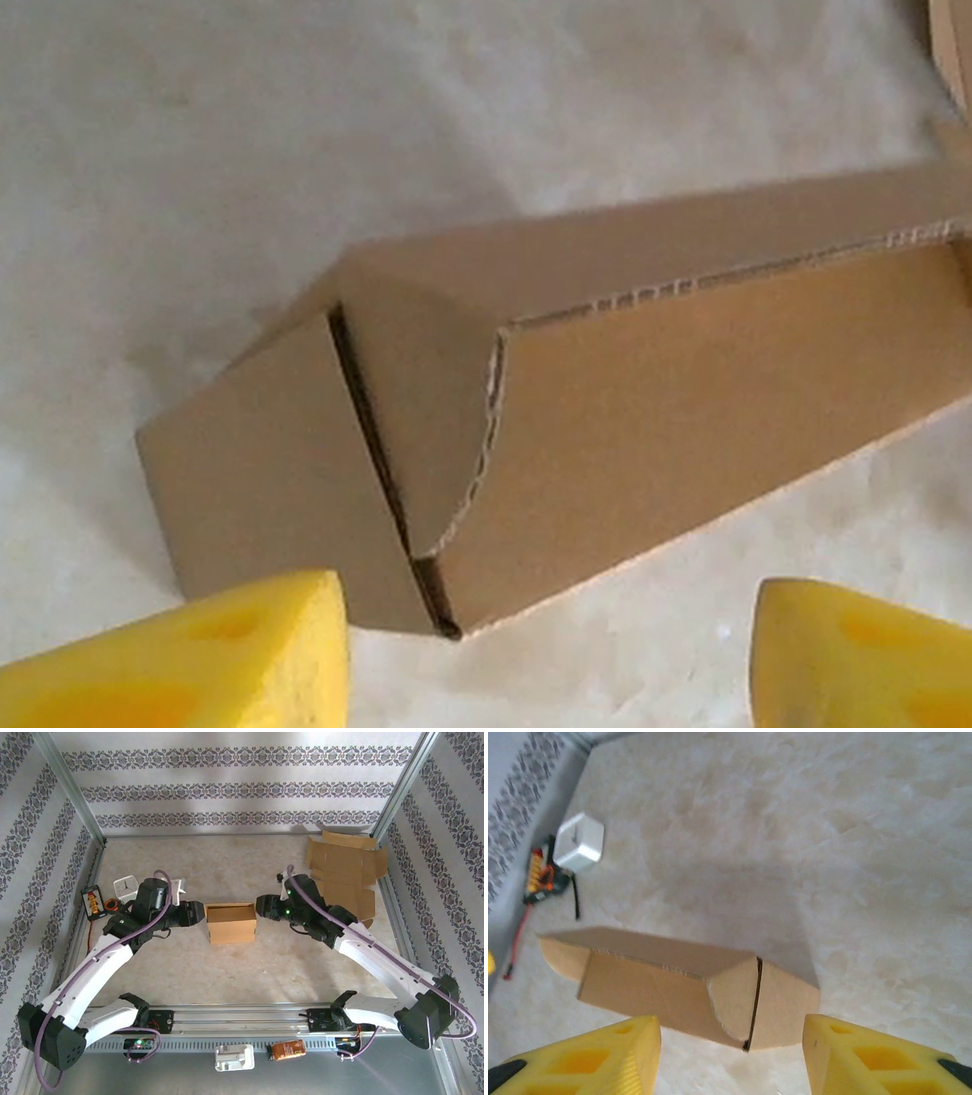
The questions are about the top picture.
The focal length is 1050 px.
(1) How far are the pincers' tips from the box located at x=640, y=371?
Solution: About 9.0 centimeters.
